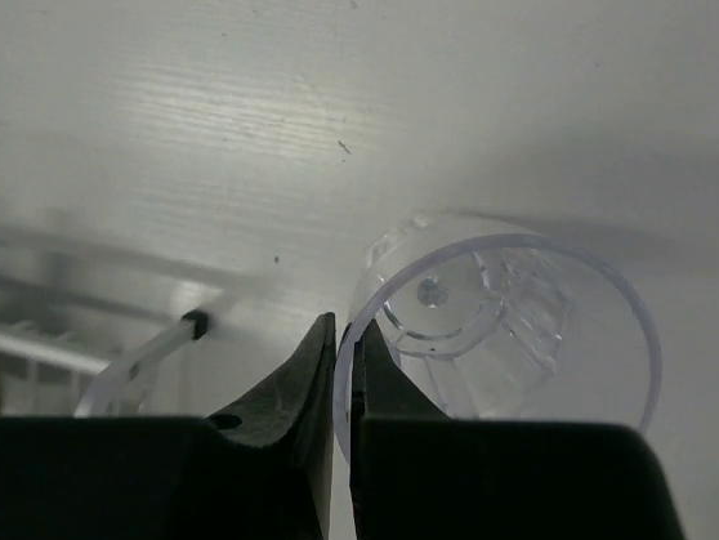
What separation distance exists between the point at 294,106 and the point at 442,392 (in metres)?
0.158

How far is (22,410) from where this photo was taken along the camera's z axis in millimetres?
291

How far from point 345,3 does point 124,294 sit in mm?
183

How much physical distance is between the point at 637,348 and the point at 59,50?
31.6cm

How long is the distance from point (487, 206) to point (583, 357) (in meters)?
0.090

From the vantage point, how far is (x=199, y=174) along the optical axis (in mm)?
248

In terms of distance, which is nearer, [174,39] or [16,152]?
[174,39]

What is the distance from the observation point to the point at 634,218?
0.230 meters

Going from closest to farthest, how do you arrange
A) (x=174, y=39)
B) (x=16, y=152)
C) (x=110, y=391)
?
(x=110, y=391)
(x=174, y=39)
(x=16, y=152)

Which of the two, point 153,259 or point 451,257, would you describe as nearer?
point 451,257

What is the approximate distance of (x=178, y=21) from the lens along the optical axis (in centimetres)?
23.2

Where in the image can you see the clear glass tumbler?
(510, 333)

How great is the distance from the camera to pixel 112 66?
240 millimetres

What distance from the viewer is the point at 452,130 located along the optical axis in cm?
23.0

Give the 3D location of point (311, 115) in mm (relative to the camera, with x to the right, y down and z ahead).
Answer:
(-23, -72, 235)

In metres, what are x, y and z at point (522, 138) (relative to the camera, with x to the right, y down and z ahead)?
(0.074, -0.060, 0.227)

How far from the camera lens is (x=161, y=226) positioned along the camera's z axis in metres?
0.257

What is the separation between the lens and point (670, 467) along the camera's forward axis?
0.843 feet
